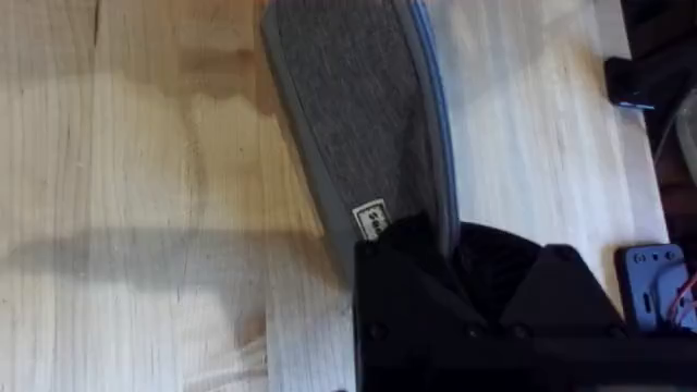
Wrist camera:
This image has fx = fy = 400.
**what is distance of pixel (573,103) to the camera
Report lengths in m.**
0.35 m

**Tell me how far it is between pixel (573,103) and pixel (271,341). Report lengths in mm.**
318 mm

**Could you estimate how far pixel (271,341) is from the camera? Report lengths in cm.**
24 cm

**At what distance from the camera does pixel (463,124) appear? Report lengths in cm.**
31 cm

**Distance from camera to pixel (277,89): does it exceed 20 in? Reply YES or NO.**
NO

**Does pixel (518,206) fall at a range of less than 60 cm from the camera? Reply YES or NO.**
YES

